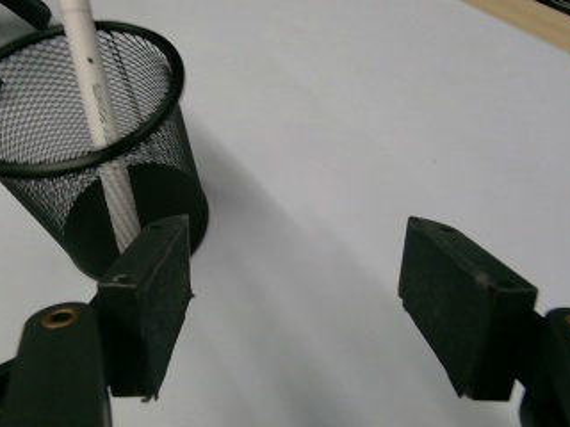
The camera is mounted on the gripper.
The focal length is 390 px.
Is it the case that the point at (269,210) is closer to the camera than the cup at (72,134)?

no

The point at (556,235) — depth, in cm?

~22.8 centimetres

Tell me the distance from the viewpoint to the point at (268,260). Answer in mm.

~213 millimetres

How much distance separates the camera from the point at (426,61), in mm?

~313 millimetres

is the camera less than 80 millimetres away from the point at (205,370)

no

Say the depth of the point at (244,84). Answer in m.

~0.294 metres

